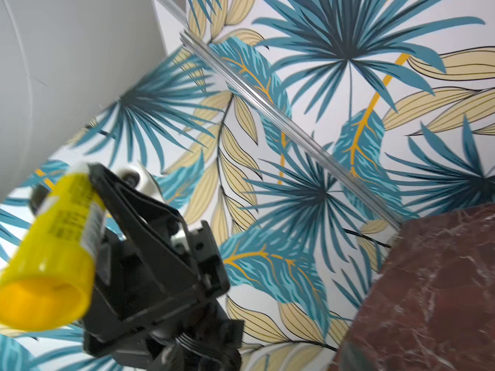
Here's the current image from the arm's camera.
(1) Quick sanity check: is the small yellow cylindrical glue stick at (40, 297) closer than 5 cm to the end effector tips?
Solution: no
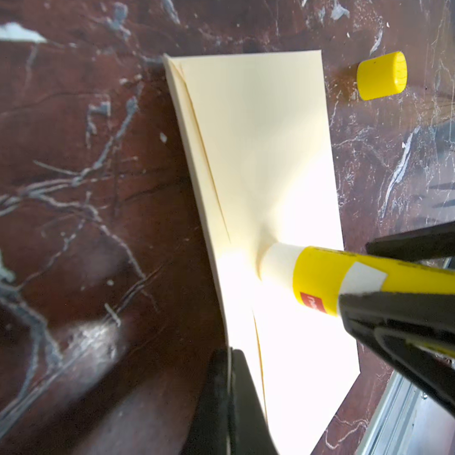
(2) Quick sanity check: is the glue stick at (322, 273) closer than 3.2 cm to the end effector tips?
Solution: no
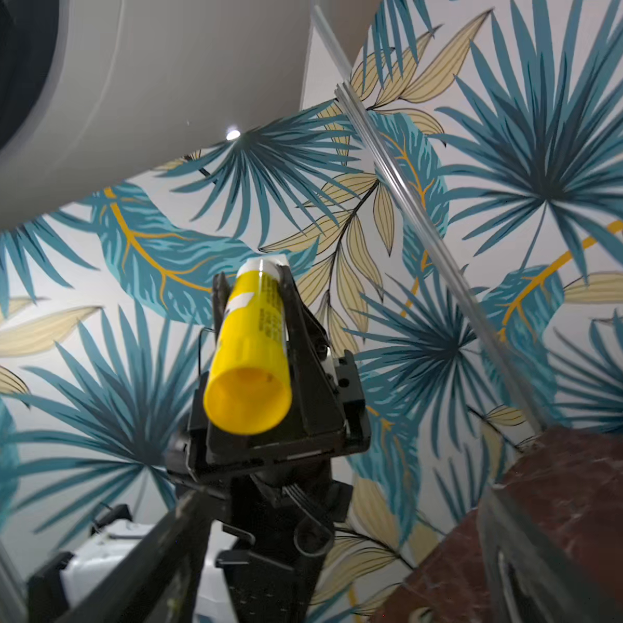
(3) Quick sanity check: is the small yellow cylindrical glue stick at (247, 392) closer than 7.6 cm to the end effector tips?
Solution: yes
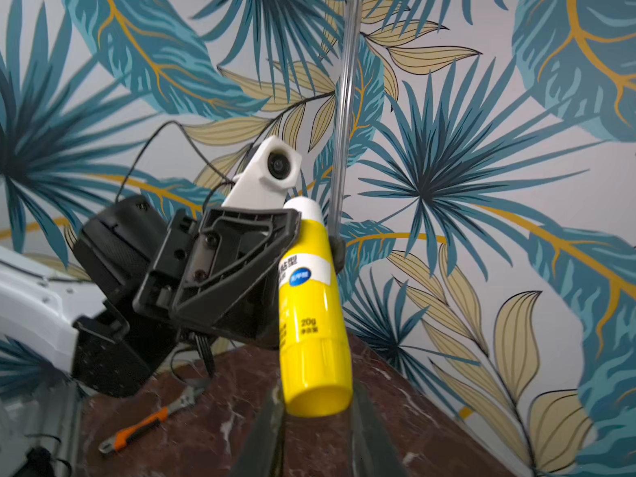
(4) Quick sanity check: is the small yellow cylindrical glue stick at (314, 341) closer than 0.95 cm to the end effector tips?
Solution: no
